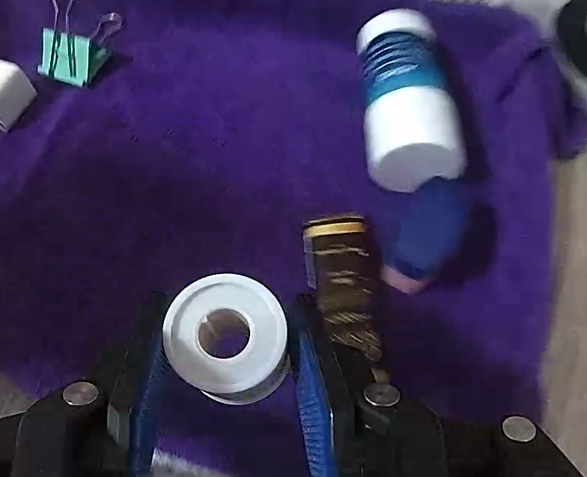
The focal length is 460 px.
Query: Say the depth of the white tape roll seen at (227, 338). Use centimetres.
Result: I'd estimate 11.0 centimetres.
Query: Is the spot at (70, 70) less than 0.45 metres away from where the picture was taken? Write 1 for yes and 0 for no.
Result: 1
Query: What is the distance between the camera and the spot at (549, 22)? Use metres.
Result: It's 0.177 metres away.
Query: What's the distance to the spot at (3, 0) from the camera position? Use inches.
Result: Around 8.9 inches.
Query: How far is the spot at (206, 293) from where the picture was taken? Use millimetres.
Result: It's about 107 millimetres away.
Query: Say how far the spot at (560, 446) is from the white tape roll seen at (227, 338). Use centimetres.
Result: 13.7 centimetres or so.
